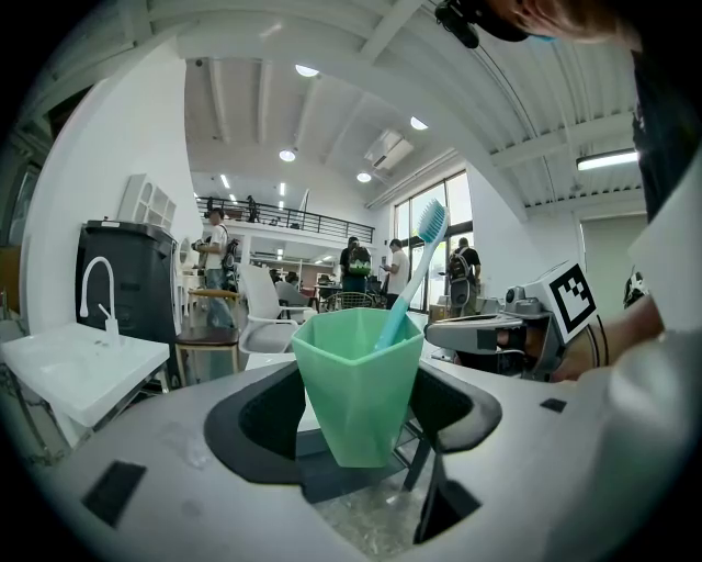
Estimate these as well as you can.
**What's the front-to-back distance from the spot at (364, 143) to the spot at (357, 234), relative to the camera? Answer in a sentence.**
Subtracting the depth of the spot at (364, 143) from that of the spot at (357, 234) gives 223 centimetres.

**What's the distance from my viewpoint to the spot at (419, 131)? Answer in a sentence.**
The spot at (419, 131) lies at roughly 369 centimetres from the camera.

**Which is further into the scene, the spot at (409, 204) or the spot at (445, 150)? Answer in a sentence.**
Of the spot at (409, 204) and the spot at (445, 150), the one sitting further away is the spot at (409, 204).

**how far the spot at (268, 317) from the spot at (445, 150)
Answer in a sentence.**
The spot at (268, 317) and the spot at (445, 150) are 565 centimetres apart.

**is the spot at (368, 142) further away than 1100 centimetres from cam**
no

